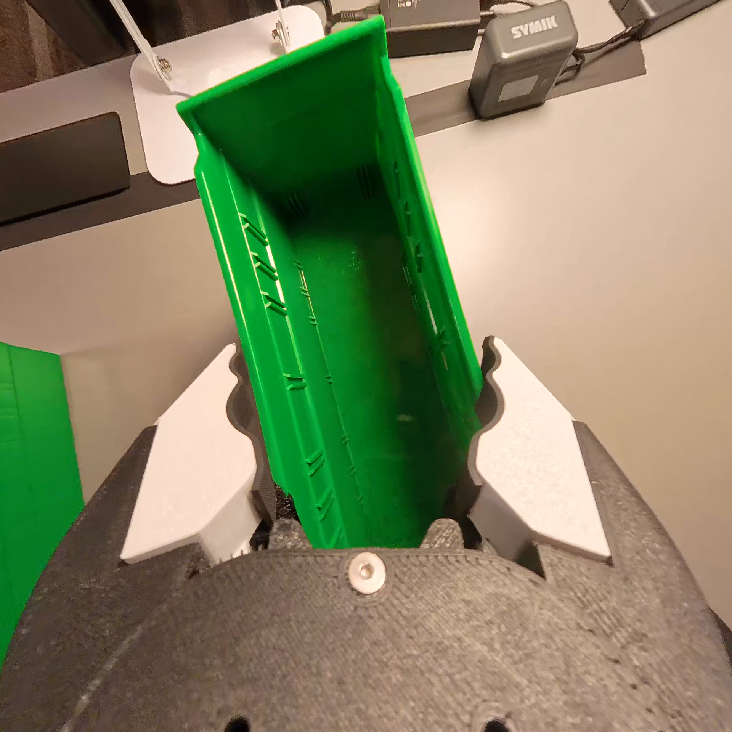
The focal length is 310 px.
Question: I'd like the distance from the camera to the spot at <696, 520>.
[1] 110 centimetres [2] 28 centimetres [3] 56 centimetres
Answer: [2] 28 centimetres

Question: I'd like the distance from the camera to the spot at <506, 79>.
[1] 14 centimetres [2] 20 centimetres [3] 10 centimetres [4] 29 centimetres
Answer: [4] 29 centimetres

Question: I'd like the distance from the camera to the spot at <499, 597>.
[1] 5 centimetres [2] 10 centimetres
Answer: [1] 5 centimetres

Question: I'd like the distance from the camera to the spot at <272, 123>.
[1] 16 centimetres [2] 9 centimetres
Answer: [1] 16 centimetres

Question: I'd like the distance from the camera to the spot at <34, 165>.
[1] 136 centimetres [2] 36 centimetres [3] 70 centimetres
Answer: [2] 36 centimetres

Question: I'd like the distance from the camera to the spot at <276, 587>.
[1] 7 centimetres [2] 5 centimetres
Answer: [2] 5 centimetres

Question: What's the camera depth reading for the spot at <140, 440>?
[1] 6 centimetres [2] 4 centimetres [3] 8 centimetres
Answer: [3] 8 centimetres

